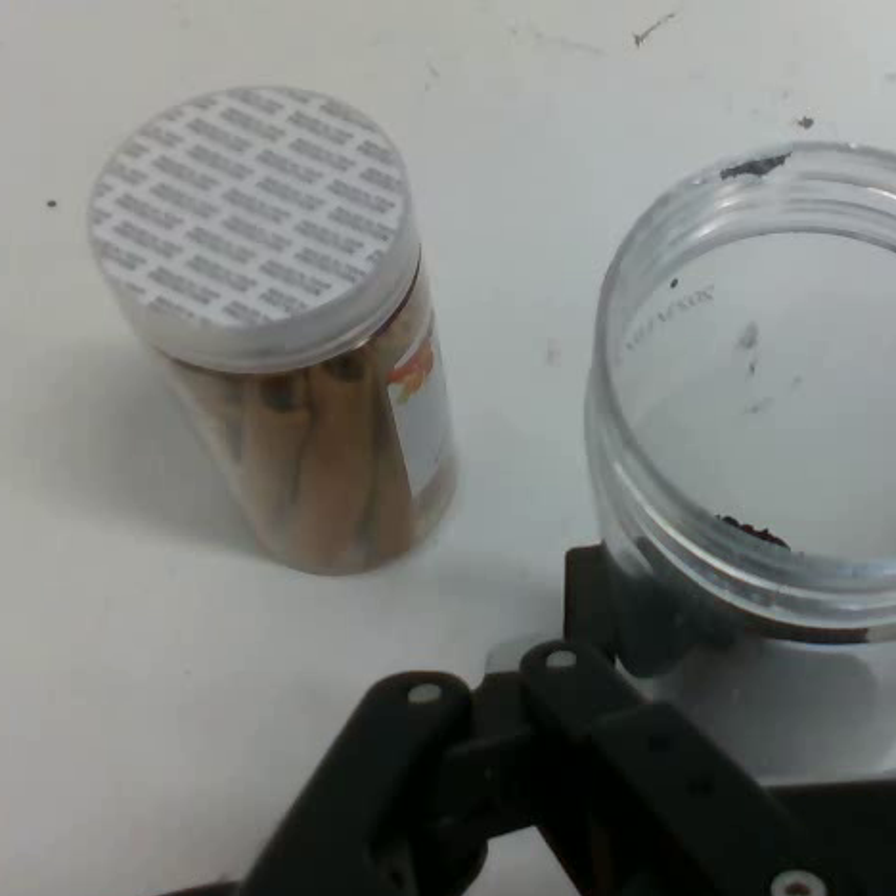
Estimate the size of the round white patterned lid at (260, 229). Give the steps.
Actual size: about 6.1 cm
Edge pixels: (98, 262), (411, 199)
Size in the image = sqrt((411 - 98)^2 + (262 - 199)^2) = 319 px
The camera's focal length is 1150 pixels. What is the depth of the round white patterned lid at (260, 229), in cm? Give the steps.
Depth = focal length * actual size / size in the image = 1150 * 6.1 / 319 = 22.0 cm
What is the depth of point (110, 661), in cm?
30.5
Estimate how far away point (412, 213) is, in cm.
23.4
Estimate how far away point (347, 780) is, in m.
0.118
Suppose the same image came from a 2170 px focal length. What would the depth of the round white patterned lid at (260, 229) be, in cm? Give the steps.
Depth = focal length * actual size / size in the image = 2170 * 6.1 / 319 = 41.5 cm
